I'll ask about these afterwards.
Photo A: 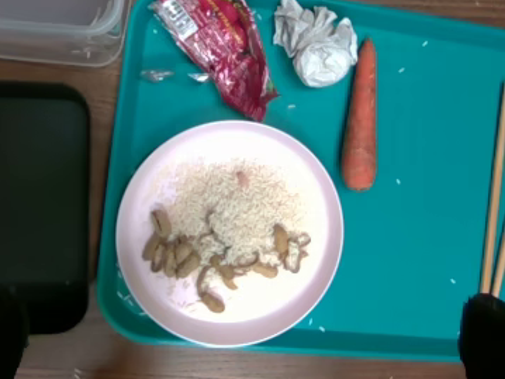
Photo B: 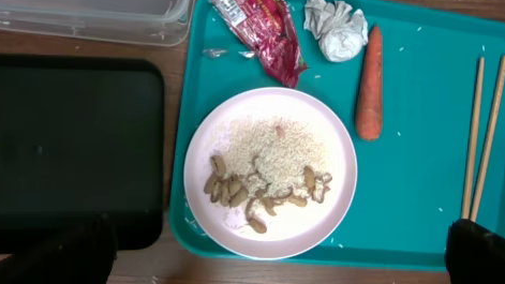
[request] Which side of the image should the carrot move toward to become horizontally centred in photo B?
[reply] left
